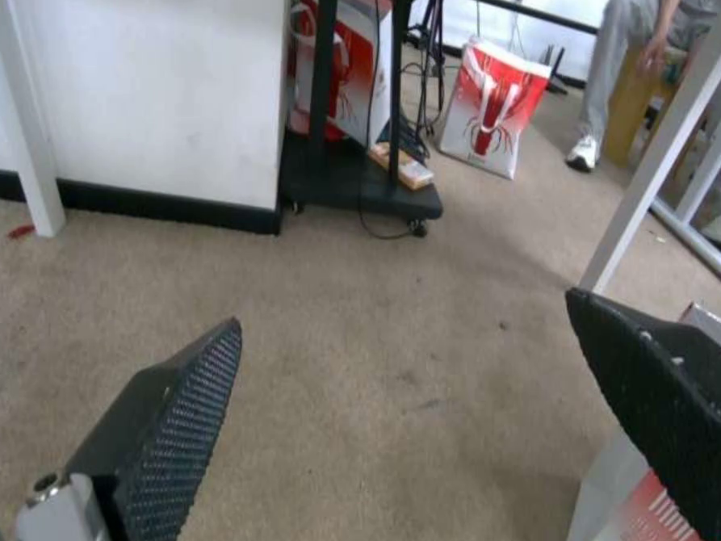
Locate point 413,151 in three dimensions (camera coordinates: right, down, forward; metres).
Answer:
(0.166, -0.270, 1.192)

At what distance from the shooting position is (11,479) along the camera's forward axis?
0.479 metres

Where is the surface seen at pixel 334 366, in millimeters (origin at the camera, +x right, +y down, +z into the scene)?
(-44, 129, 697)

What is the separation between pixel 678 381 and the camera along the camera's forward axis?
7.5 cm

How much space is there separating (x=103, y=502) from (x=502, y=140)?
1.488m

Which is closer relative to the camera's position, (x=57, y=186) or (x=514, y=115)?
(x=57, y=186)

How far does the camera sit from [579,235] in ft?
4.167

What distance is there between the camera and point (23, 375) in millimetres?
573

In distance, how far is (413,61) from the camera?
7.529 ft

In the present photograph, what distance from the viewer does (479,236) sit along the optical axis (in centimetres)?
112.3

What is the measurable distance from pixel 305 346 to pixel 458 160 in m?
0.988

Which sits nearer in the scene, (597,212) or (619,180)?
(597,212)

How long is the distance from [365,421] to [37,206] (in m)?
0.690

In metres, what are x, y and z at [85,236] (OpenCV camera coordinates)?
(-0.553, -0.050, 0.792)

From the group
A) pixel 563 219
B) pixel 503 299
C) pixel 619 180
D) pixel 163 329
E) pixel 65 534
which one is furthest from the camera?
pixel 619 180

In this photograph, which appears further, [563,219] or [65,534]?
[563,219]

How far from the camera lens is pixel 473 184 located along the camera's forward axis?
1.360m

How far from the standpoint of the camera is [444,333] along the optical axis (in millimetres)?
812

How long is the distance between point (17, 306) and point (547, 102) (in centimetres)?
265.5

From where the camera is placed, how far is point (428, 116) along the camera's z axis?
1.771m

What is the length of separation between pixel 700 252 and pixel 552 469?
3.771 feet

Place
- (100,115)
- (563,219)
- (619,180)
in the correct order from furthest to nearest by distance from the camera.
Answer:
(619,180)
(563,219)
(100,115)

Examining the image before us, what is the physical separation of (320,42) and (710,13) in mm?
1741
